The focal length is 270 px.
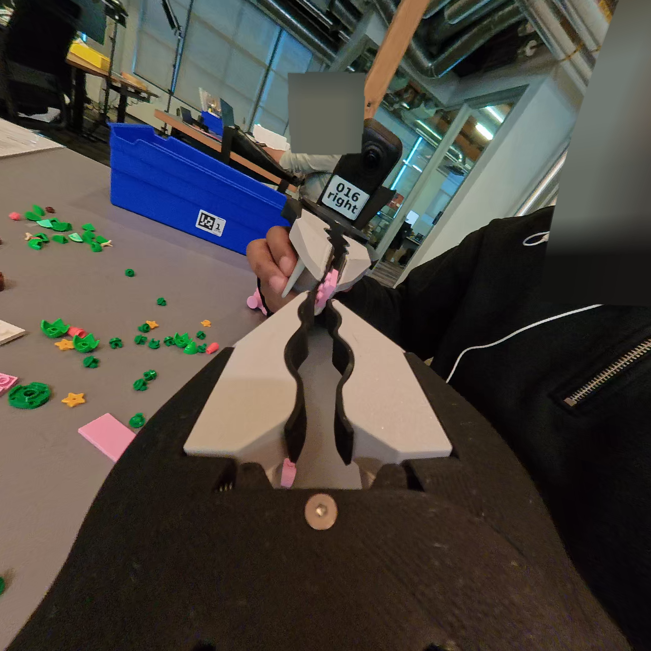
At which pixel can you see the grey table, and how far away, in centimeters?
(197, 289), 32.9 centimeters

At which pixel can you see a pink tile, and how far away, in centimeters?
[106,435], 15.5 centimeters

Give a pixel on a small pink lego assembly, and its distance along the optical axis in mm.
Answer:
(327, 286), 142 mm

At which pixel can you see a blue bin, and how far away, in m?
[183, 190], 0.407 m

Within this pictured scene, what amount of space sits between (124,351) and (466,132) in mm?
5226

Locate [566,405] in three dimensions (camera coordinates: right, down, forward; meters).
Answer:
(0.196, 0.065, 0.222)

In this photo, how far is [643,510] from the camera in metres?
0.169

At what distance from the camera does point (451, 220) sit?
2848 millimetres

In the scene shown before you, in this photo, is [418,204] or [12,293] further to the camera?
[418,204]

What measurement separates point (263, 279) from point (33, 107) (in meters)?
2.428

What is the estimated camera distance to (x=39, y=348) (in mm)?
180

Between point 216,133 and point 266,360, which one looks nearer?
point 266,360

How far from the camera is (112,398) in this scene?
17.6 centimetres

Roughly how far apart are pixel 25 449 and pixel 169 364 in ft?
0.302

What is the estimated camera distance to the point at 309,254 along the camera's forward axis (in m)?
0.157

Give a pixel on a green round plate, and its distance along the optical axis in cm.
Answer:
(30, 394), 15.6 cm

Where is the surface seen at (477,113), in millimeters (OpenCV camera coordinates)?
(1973, -2742, 3536)

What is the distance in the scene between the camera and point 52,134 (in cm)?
262.6

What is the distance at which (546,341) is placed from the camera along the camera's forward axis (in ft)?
0.822

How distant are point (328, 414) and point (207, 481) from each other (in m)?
0.212

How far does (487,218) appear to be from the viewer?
284.9cm

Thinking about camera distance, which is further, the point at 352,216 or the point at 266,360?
the point at 352,216
